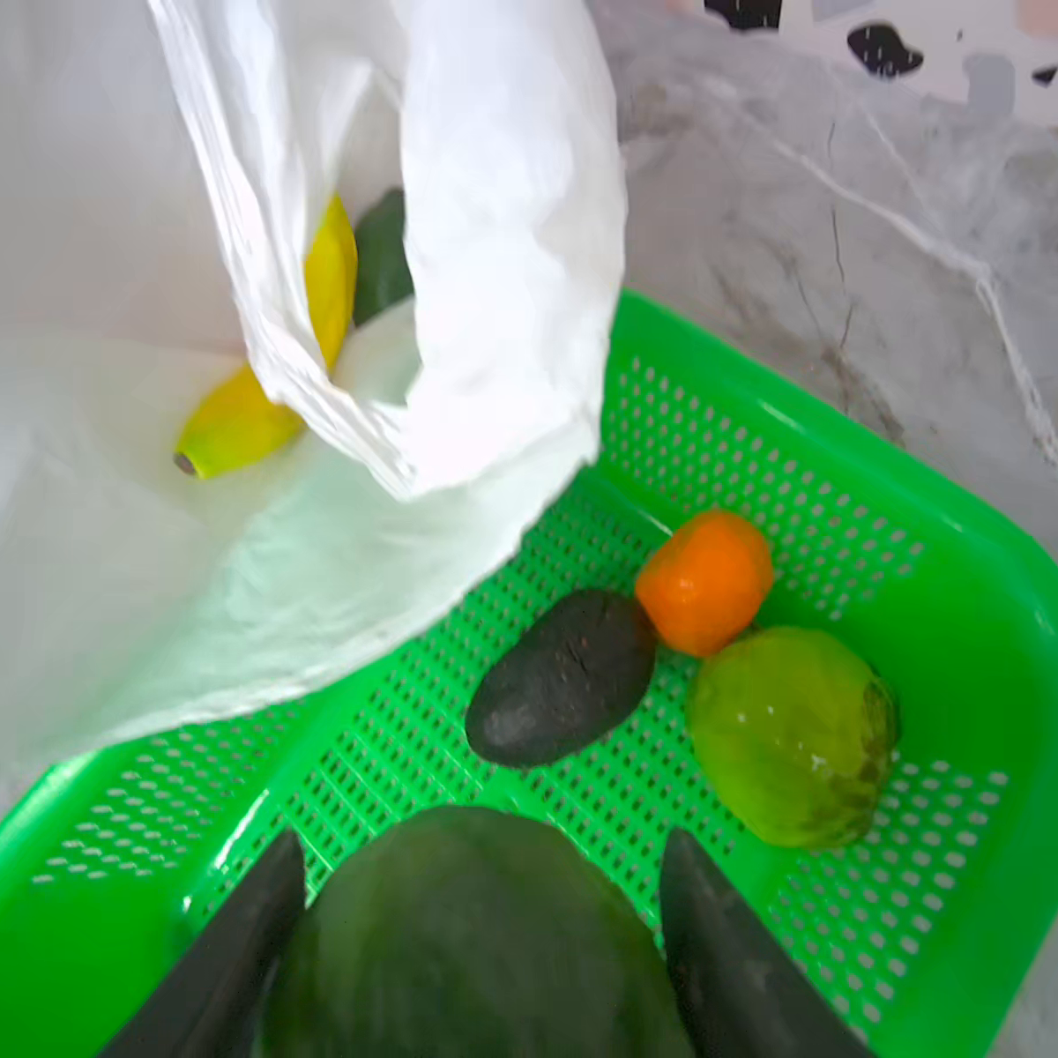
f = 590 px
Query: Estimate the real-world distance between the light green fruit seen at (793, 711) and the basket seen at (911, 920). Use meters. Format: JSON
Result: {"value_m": 0.064}
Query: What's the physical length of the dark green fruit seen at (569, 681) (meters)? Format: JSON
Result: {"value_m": 0.089}
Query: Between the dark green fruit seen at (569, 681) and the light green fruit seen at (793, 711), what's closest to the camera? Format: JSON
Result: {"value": "light green fruit"}
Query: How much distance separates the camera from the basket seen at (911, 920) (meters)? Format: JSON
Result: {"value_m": 0.186}
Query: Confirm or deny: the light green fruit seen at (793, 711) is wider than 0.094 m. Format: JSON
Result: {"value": false}
